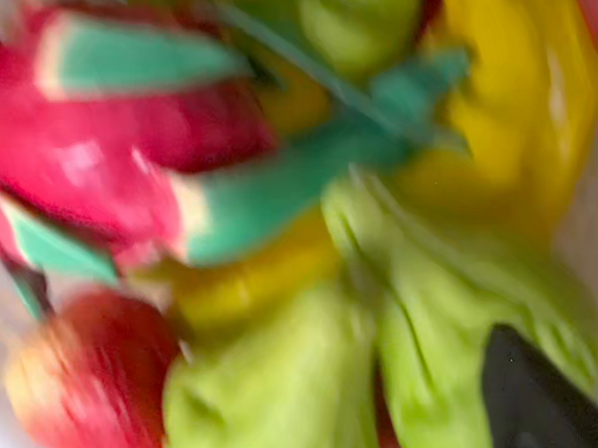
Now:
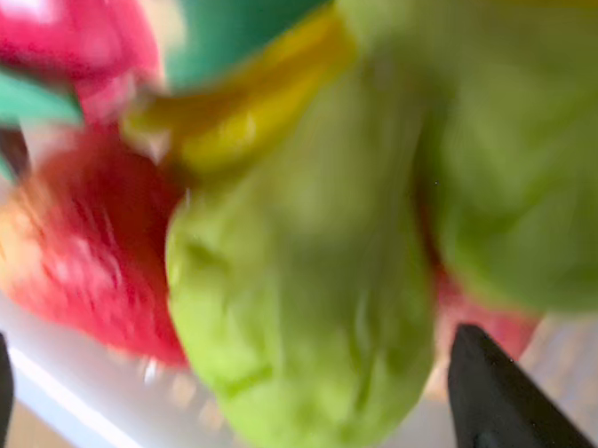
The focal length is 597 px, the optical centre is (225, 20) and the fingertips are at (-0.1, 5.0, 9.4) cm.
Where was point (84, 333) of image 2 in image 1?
out of view
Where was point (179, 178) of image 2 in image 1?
[177, 330]
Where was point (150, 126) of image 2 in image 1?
[155, 278]
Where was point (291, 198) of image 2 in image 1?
[280, 374]
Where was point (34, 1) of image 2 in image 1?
[92, 178]
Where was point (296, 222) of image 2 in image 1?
[282, 394]
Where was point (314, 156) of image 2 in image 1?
[300, 342]
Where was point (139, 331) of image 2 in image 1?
out of view
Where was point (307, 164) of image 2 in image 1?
[294, 347]
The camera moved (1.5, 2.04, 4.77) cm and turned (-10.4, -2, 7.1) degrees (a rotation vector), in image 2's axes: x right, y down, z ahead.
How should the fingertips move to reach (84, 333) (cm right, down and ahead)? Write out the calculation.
Same point in image 1: out of view, so can't triangulate
Depth: about 16.3 cm
Right of the camera: about -3.9 cm
Down from the camera: about 8.0 cm
From the fingertips = (right, down, depth) - fingertips = (-3.9, 8.0, 16.3) - (-0.1, 5.0, 9.4) = (-3.8, 3.0, 6.9) cm
Would the fingertips close on that exact spot? no
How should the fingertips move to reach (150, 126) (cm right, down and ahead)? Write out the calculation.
Same point in image 1: (155, 278)
Lens distortion: small
With the camera's turn undone = (155, 278) rotated by (10.4, 2, -7.1) degrees = (203, 162)
Shift in x = 203 - 150 = 53 px
Pixels from centre = 203 - 225 = -22 px
Depth = (focal length * move right - pixels from centre * move ahead) / shift = (597 * 1.5 - (-22) * 4.77) / 53 = (895.5 - (-104.94)) / 53 = 1000.44 / 53 = 18.9 cm
Right of the camera: about -2.4 cm
Down from the camera: about 3.1 cm
From the fingertips = (right, down, depth) - fingertips = (-2.4, 3.1, 18.9) - (-0.1, 5.0, 9.4) = (-2.3, -1.9, 9.5) cm
Would the fingertips close on that exact spot? no
